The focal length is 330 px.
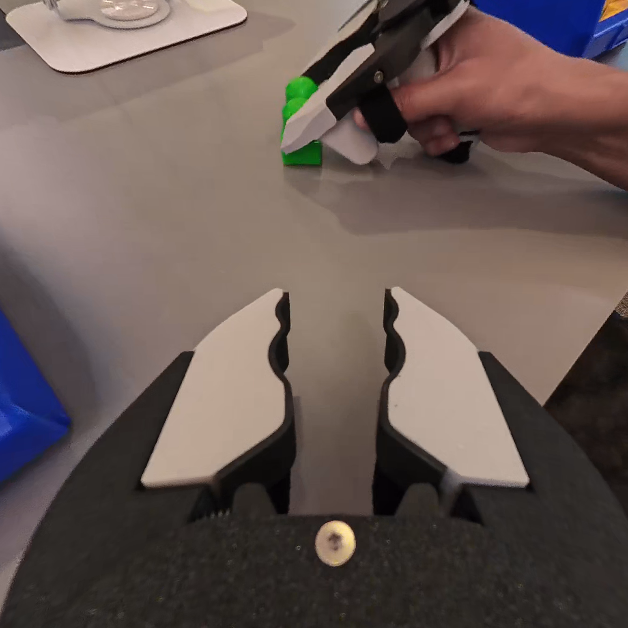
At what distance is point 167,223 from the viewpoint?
24.8cm

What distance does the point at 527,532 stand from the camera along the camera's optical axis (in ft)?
0.17

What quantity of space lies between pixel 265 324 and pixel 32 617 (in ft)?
0.24

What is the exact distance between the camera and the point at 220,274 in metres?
0.23

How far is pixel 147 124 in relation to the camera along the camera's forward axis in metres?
0.30

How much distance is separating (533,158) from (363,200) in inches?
6.56

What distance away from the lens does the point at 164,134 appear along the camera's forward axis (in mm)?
299

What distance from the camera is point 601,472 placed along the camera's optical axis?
22.8cm

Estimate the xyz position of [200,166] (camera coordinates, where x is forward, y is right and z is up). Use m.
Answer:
(0.278, -0.091, 0.121)

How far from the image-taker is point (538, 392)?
0.588ft

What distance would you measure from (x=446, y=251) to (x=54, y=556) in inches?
9.40

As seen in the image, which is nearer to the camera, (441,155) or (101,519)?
(101,519)

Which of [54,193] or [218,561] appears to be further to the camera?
[54,193]

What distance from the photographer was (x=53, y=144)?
29.3cm

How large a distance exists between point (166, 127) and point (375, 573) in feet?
1.17

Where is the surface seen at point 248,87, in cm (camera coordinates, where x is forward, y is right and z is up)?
(33.4, -6.3, 22.6)

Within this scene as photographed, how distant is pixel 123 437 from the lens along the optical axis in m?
0.07

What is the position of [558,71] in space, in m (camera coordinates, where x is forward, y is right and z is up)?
(0.192, 0.154, 0.152)

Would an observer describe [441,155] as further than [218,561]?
Yes

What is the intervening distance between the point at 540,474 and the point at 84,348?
22.6 cm

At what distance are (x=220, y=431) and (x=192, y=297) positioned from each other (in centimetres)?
16.0
